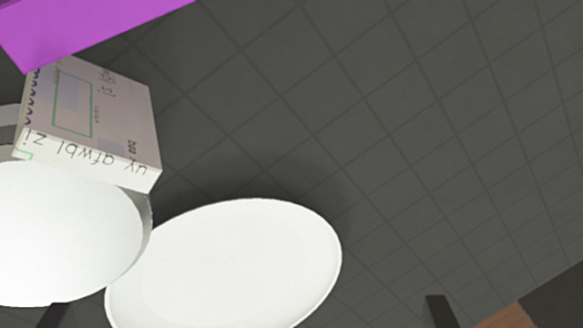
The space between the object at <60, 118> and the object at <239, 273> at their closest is 0.055 m.
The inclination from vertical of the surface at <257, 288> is 90°.
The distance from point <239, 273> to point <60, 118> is 0.161 m.
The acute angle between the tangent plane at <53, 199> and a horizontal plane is 0°.
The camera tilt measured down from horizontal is 47°.
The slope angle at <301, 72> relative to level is 0°.
